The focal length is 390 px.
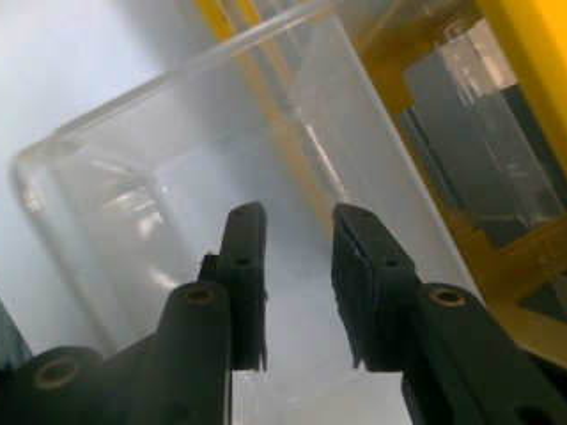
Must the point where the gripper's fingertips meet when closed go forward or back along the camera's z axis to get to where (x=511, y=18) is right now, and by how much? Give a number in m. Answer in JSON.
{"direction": "back", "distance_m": 0.037}

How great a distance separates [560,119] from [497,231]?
0.374 feet

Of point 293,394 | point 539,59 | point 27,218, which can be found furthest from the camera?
point 293,394

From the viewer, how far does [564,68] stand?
73 mm

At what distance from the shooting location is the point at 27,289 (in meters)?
0.348

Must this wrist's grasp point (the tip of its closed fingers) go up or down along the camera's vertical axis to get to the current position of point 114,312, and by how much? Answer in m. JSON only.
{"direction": "down", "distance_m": 0.089}

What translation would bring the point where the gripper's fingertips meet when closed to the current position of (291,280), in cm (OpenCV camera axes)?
(0.4, 6.0, 26.5)

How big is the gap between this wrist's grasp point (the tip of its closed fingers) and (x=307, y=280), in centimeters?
27.4

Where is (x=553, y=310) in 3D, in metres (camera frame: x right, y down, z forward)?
(0.104, 0.038, 0.153)

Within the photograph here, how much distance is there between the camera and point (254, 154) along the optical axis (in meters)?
0.370

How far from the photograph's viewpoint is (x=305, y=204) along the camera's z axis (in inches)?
14.74

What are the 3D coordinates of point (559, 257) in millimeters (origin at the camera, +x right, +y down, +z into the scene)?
(118, 19, 170)

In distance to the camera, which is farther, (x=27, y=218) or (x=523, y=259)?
(x=27, y=218)

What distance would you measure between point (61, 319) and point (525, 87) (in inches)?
15.62

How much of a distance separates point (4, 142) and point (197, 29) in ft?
0.687

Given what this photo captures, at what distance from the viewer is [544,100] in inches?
3.09

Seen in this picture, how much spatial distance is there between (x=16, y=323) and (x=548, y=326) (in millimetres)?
407

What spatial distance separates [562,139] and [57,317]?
15.75 inches

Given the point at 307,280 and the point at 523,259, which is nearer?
the point at 523,259

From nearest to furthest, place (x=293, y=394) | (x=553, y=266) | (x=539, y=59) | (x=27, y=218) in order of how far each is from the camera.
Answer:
(x=539, y=59)
(x=553, y=266)
(x=27, y=218)
(x=293, y=394)

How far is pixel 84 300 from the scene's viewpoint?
35.4cm

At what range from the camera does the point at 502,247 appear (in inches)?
6.96

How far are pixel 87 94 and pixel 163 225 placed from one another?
142mm

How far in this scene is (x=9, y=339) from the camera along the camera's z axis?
42.6cm

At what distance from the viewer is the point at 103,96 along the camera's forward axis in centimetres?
35.3

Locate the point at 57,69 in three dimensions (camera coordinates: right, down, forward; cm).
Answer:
(-21.1, -13.4, 34.8)
